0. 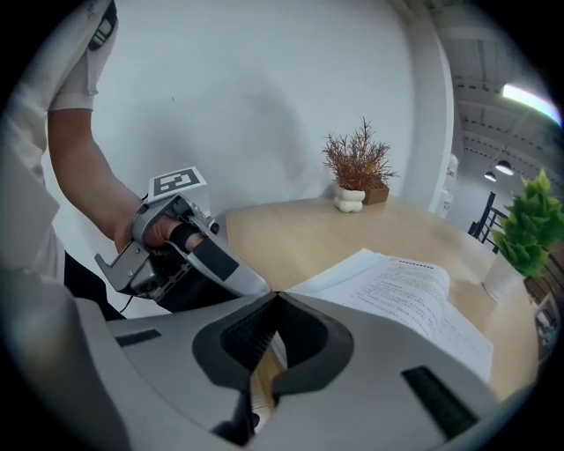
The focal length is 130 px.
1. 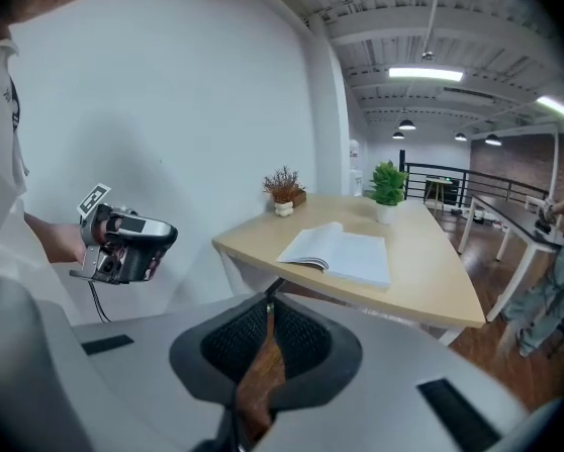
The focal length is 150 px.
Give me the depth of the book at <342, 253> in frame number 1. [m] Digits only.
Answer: 0.496
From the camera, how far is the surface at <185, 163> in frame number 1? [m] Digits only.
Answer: 0.533
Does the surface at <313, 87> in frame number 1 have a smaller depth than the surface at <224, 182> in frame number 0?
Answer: No.
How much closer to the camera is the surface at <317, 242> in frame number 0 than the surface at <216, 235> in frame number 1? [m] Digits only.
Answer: 0.431
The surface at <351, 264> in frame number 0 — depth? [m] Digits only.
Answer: 0.227
